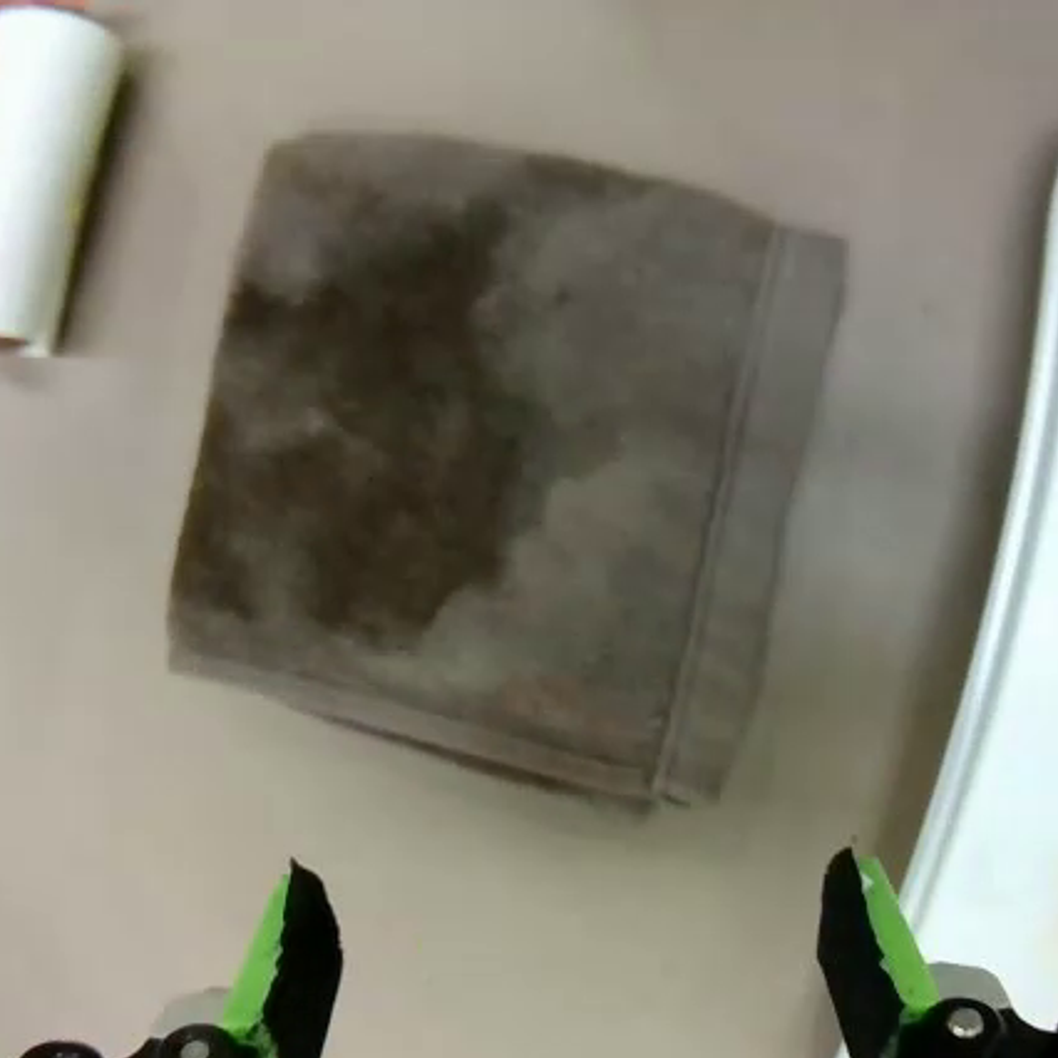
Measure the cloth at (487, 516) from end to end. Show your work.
Real size ≈ 16.4 cm
Opposite edges: (439, 748), (563, 161)
Apparent size = √((563 - 439)² + (748 - 161)²) = 600 px
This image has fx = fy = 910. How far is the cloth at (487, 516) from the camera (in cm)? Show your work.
Depth = focal length · real size / apparent size = 910 · 16.4 / 600 = 24.9 cm
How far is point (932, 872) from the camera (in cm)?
22.9
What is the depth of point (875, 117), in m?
0.21
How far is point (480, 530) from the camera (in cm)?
23.9
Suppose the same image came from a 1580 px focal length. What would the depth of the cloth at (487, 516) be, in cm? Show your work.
Depth = focal length · real size / apparent size = 1580 · 16.4 / 600 = 43.2 cm
